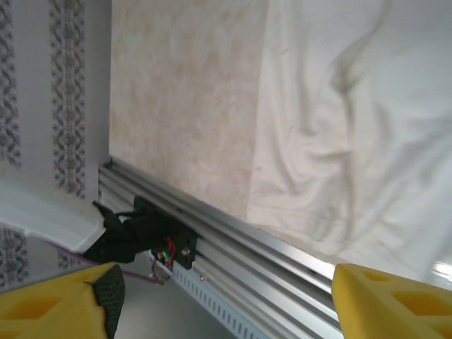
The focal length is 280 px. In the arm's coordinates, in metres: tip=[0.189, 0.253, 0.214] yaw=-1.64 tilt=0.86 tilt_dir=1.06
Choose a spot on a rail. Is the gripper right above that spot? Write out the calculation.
Rail: pixel (282, 247)
Going straight down, the gripper lands at: (401, 194)
Offset right in the picture ≈ -0.119 m
Offset up in the picture ≈ -0.080 m
Picture right, in the arm's axes = (cos(yaw), sin(yaw)) = (cos(-1.64), sin(-1.64)) = (-0.069, -0.998)
Picture up, in the arm's axes = (-sin(yaw), cos(yaw)) = (0.998, -0.069)
Move = offset right × picture right + offset up × picture up = -0.119 × (-0.069, -0.998) + (-0.080) × (0.998, -0.069) = (-0.072, 0.124) m
New position = tip + move = (0.189, 0.253) + (-0.072, 0.124) = (0.117, 0.377) m
Length of the move = √((-0.072)² + 0.124²) = 0.143 m
Lined up (within 0.02 m)? 0.143 ≥ 0.02, so no
